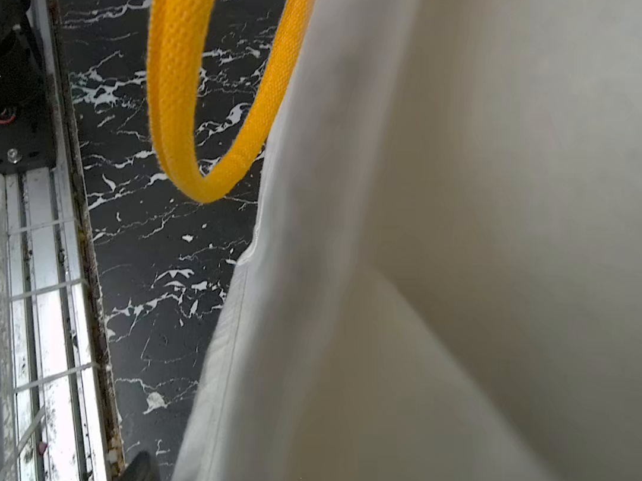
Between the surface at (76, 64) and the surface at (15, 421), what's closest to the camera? the surface at (15, 421)
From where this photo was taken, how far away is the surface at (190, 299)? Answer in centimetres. 34.5 cm
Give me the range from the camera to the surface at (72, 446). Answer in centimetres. 27.7 cm
